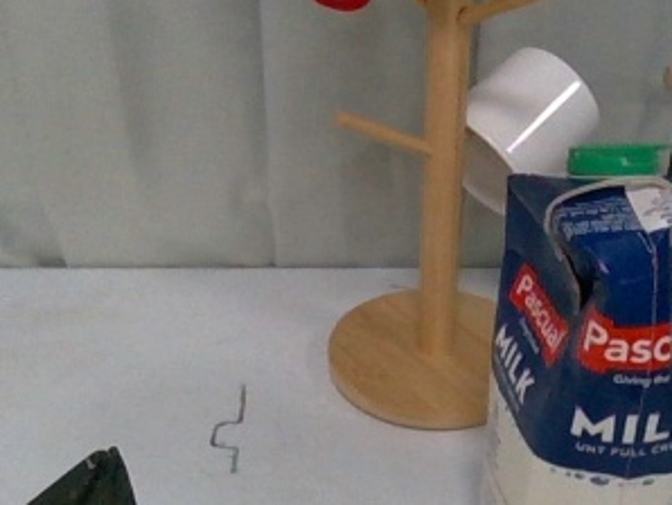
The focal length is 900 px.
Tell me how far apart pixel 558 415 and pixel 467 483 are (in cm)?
16.9

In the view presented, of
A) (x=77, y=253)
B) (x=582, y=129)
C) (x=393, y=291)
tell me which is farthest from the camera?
(x=77, y=253)

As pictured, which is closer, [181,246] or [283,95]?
[283,95]

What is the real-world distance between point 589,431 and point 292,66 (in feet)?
0.996

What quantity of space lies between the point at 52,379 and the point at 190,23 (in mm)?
218

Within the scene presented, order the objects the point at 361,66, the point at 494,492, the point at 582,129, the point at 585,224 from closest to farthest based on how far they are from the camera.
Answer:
the point at 585,224 → the point at 494,492 → the point at 582,129 → the point at 361,66

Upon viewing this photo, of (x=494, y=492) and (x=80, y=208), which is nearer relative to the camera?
(x=494, y=492)

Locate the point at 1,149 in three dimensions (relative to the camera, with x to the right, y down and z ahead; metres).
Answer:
(-0.207, -0.064, 0.576)

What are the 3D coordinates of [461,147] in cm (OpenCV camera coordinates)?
(6.4, -5.3, 45.3)

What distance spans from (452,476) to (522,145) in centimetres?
17.2

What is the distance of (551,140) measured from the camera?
0.463 meters

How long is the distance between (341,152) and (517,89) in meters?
0.129

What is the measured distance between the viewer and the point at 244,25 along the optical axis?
0.517 m

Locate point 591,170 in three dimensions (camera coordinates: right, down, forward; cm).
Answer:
(8.4, -2.7, 29.2)

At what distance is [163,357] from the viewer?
0.543 metres

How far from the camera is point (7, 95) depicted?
1.813 ft

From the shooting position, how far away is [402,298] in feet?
1.854

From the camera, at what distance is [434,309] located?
1.650 ft

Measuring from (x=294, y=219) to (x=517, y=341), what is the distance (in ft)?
0.925

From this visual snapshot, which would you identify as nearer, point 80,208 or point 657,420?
point 657,420

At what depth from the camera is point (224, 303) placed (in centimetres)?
59.1

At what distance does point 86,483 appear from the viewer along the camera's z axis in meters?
0.092

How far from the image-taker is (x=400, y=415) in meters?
0.477
